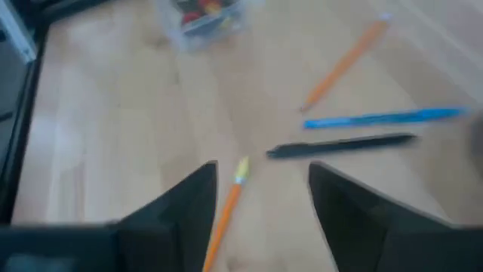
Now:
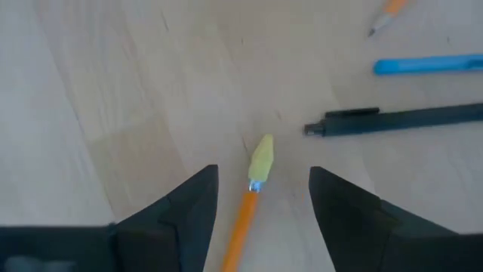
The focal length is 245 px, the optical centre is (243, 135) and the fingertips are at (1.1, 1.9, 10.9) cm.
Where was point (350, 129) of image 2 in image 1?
[291, 153]
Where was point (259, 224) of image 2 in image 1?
[240, 202]
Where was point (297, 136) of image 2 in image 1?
[263, 158]
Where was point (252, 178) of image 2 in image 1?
[237, 176]
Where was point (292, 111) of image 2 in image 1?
[262, 147]
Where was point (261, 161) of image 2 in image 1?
[242, 167]
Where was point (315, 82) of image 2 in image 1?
[274, 133]
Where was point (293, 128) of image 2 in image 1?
[262, 155]
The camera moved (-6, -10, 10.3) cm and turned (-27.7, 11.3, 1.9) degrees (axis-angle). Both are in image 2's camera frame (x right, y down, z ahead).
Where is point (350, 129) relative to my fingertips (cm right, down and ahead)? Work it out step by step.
Same point in image 1: (291, 153)
Lens distortion: small
Corrected for the turn = (291, 153) rotated by (27.7, -11.3, -1.9) degrees = (242, 28)
Parallax in x = 242 − 350 = -108 px
Pixels from centre = 242 − 243 = -1 px
Depth = (focal length × move right − pixels from centre × move ahead) / parallax = (245 × (-6) − (-1) × 10.3) / (-108) = (-1470 − (-10.3)) / (-108) = -1459.7 / (-108) = 13.5 cm
Right of the camera = (x − centre x) × depth / focal length = (350 − 243) × 13.5 / 245 = 5.9 cm
Down from the camera = (y − centre y) × depth / focal length = (129 − 135) × 13.5 / 245 = -0.3 cm
Offset = (right, down, depth) − fingertips = (5.9, -0.3, 13.5) − (1.1, 1.9, 10.9) = (4.8, -2.2, 2.6) cm
Between the fingers? no
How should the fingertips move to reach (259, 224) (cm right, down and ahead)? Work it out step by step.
Same point in image 1: (240, 202)
Lens distortion: small
Corrected for the turn = (240, 202) rotated by (27.7, -11.3, -1.9) degrees = (191, 82)
Parallax in y = 82 − 224 = -142 px
Pixels from centre = 82 − 135 = -53 px
Depth = (focal length × move down − pixels from centre × move ahead) / parallax = (245 × (-10) − (-53) × 10.3) / (-142) = (-2450 − (-545.9)) / (-142) = -1904.1 / (-142) = 13.4 cm
Right of the camera = (x − centre x) × depth / focal length = (259 − 243) × 13.4 / 245 = 0.9 cm
Down from the camera = (y − centre y) × depth / focal length = (224 − 135) × 13.4 / 245 = 4.9 cm
Offset = (right, down, depth) − fingertips = (0.9, 4.9, 13.4) − (1.1, 1.9, 10.9) = (-0.2, 3.0, 2.5) cm
Between the fingers? no
